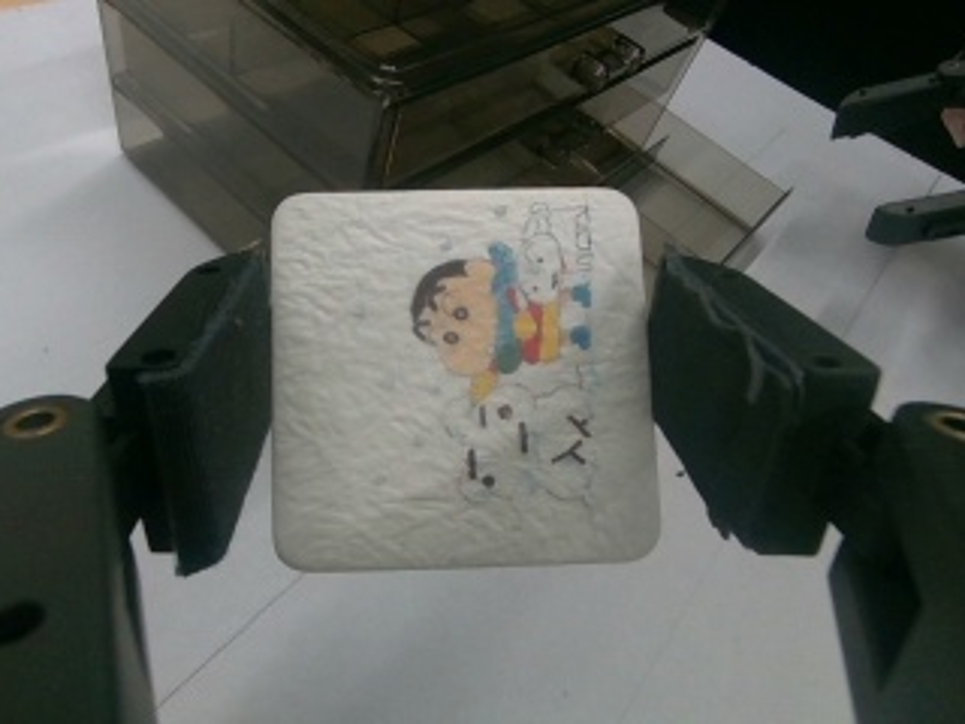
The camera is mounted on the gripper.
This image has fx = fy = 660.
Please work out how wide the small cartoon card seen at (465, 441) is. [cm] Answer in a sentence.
In reality, the small cartoon card seen at (465, 441) is 5.3 cm wide.
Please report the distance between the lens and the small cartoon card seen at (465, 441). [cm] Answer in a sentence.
The estimated depth of the small cartoon card seen at (465, 441) from the camera is 9.1 cm.
